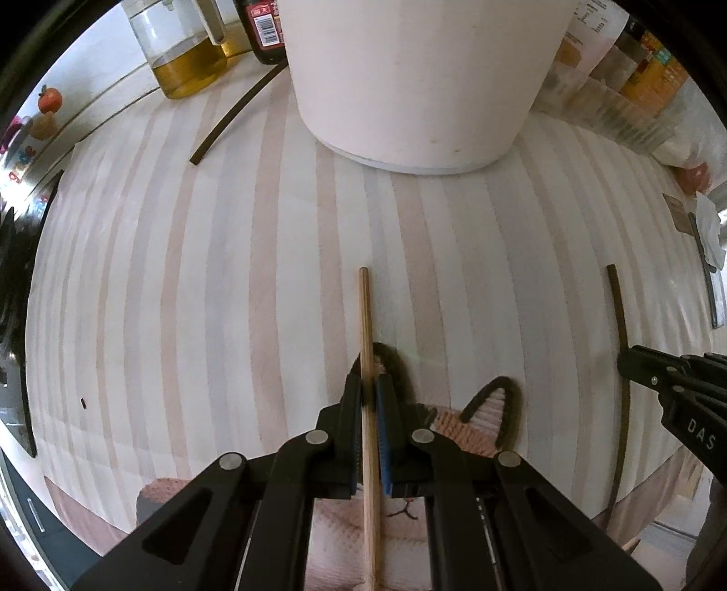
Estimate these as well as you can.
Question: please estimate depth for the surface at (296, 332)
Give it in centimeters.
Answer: 13.4

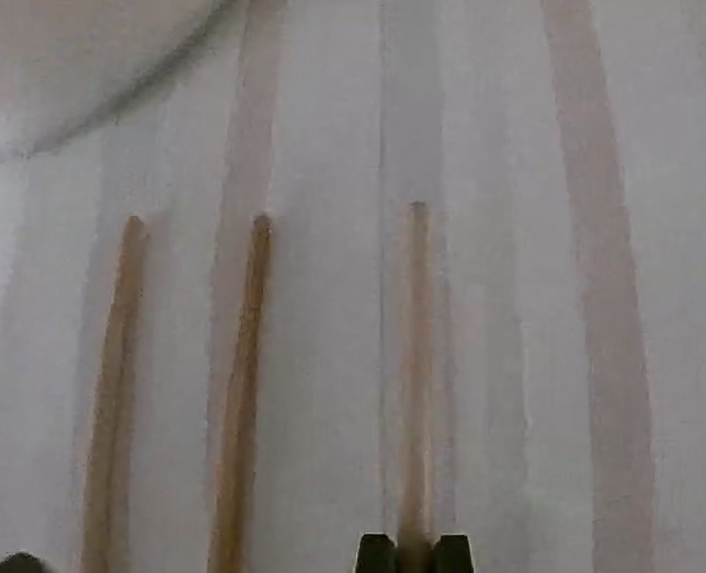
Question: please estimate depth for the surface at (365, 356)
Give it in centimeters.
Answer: 16.4

